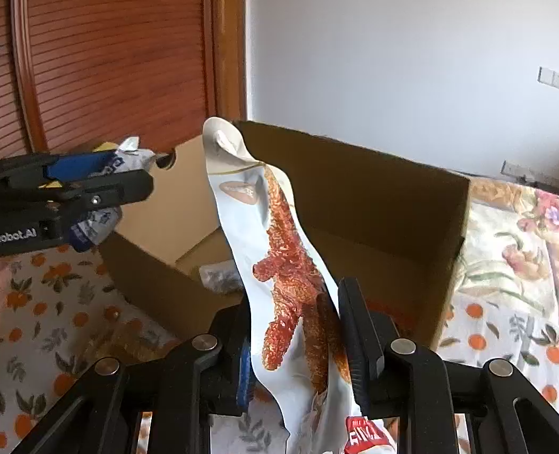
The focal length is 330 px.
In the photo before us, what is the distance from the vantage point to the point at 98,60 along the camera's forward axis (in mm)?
713

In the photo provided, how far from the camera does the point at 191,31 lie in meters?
0.958

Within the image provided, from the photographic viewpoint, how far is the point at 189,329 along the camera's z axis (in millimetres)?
249

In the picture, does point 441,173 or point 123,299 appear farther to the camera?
point 123,299

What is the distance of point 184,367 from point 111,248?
0.728 ft

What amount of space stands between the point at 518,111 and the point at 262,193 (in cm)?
195.1

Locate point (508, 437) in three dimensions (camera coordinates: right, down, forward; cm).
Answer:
(4.3, 4.4, 4.2)

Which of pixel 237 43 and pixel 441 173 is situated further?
pixel 237 43

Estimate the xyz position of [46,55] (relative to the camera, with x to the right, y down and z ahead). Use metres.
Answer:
(-0.589, -0.399, 0.572)

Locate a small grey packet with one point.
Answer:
(221,278)

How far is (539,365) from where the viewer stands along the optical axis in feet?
0.755

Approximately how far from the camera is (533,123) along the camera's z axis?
136.5 cm

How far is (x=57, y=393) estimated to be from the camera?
0.226 metres

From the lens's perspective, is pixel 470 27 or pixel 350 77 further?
pixel 350 77

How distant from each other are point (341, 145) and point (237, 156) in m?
0.264

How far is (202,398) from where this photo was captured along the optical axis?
7.0cm

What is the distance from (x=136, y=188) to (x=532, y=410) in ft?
0.648

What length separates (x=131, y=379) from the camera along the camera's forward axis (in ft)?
0.238
